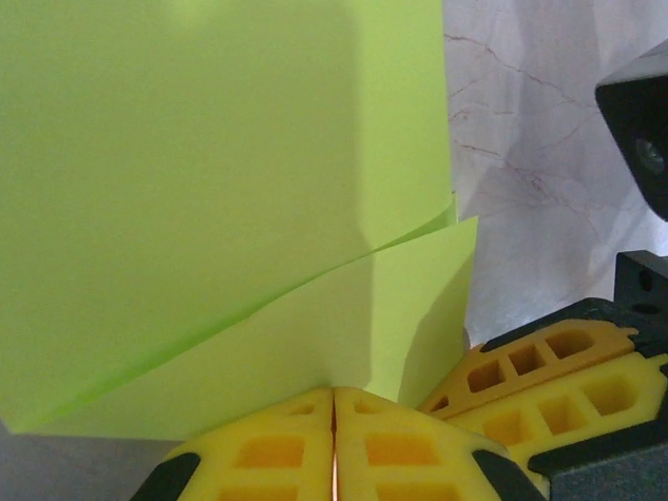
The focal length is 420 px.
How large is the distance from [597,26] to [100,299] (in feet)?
0.531

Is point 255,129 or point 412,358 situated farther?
point 412,358

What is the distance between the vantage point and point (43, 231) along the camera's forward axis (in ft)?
0.177

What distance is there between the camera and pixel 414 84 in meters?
0.090

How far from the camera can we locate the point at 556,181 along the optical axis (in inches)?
5.50

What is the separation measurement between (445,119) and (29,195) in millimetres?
84

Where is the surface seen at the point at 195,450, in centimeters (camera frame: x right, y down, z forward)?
(-2.1, 3.1, 6.3)

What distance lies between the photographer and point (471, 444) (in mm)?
65

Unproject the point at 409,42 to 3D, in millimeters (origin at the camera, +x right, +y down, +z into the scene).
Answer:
(16, -43, 86)

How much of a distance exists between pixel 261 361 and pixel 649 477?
0.076 m

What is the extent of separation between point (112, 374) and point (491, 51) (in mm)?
109

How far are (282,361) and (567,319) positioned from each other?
8.5 centimetres

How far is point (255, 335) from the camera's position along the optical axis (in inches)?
3.03

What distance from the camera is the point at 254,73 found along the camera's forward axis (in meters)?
0.067

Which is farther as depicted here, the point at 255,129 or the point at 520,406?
the point at 520,406

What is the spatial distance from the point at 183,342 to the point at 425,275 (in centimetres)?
6.2

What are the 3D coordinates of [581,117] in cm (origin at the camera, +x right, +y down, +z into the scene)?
(8.4, -4.5, 14.1)

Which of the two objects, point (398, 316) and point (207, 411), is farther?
point (398, 316)

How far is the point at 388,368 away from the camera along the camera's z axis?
0.105 meters

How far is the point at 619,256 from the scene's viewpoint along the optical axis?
0.449 feet

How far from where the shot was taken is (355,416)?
0.074 meters
